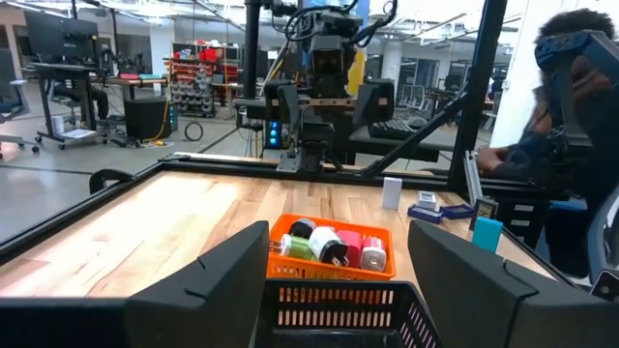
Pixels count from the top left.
* **TCP lateral offset to the orange tray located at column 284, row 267:** Left by 1.6 inches.
* **the blue block located at column 488, row 227 separation from fingertips:** 16.9 inches.
